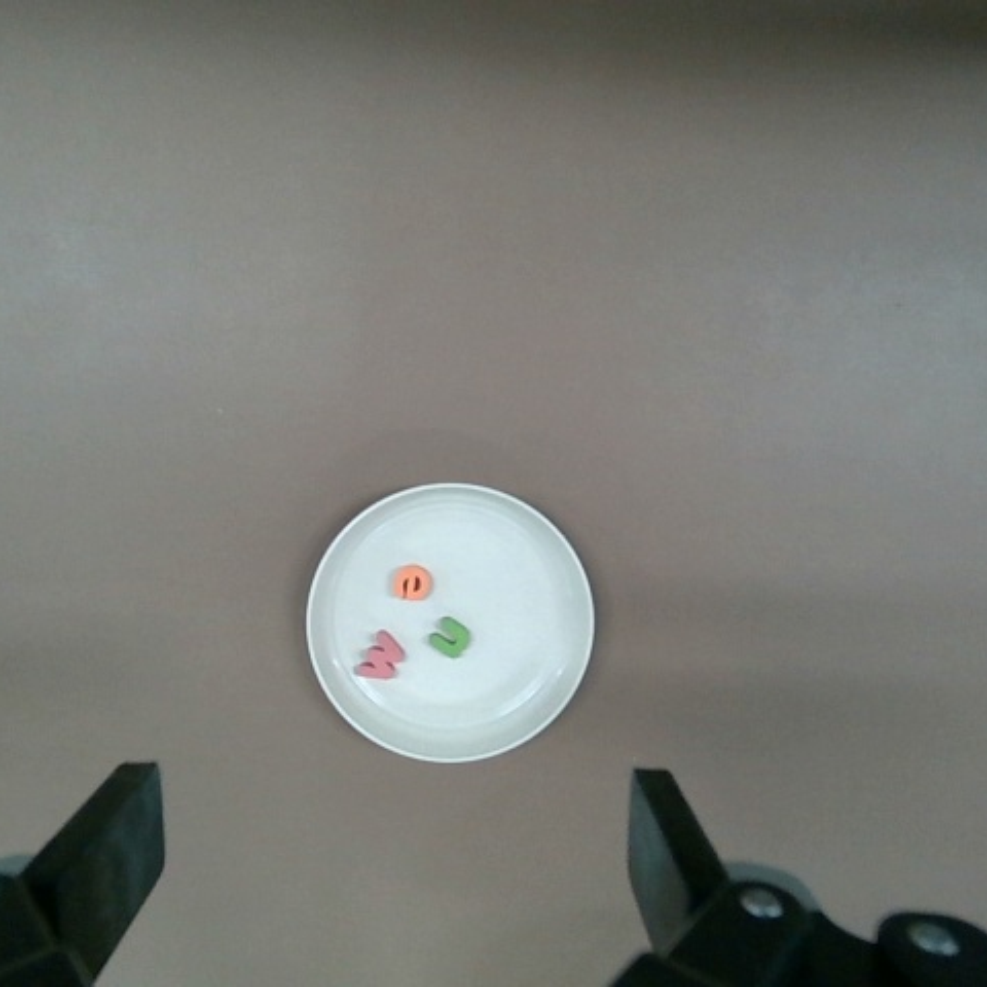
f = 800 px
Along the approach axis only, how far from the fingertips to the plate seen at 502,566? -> The plate seen at 502,566: 15.6 inches.
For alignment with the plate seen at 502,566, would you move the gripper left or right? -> The plate seen at 502,566? right.
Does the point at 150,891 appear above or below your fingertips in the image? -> The point at 150,891 appears below the fingertips in the image.
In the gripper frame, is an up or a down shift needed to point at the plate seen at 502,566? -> It's down.
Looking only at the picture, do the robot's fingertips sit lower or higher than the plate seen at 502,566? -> The robot's fingertips are lower in the picture.
